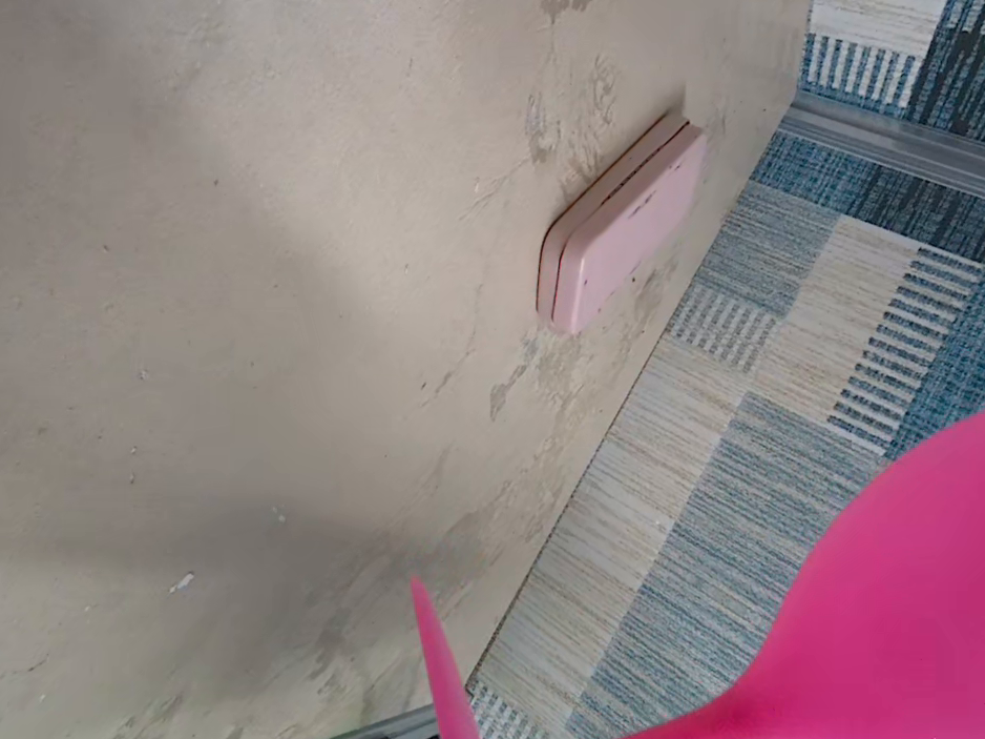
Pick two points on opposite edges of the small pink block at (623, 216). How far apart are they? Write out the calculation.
Physical span ≈ 15.9 cm
Endpoints: (540, 307), (702, 132)
Apparent span = √((702 − 540)² + (307 − 132)²) = 238 px
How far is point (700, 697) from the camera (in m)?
0.72
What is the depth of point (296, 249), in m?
0.25
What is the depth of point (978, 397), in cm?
69.6
